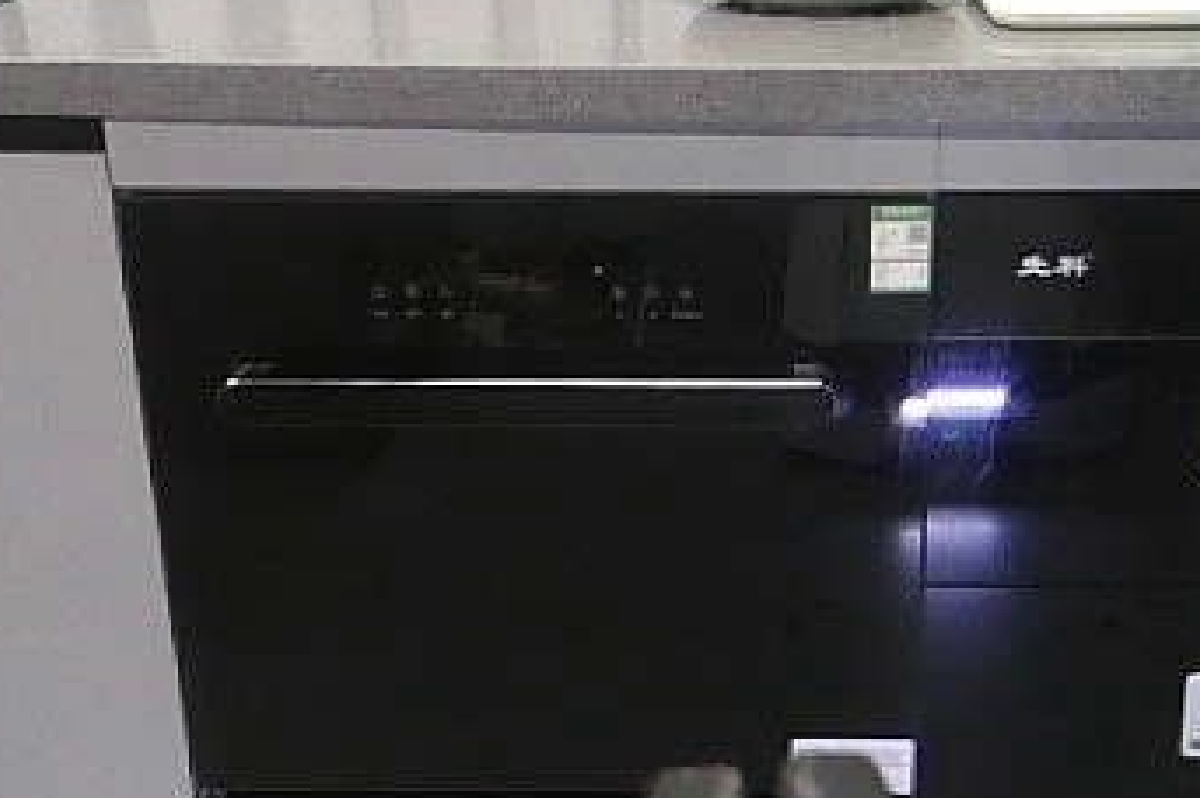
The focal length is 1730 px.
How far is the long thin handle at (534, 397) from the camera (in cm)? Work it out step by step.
True size: about 45.6 cm
Edge pixels: (218, 395), (844, 399)
Apparent size = sqrt((844 - 218)^2 + (399 - 395)^2) = 626 px
Depth = focal length * true size / apparent size = 1730 * 45.6 / 626 = 126.0 cm
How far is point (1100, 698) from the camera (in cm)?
138.0
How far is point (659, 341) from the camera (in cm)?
127.1
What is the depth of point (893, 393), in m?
1.284
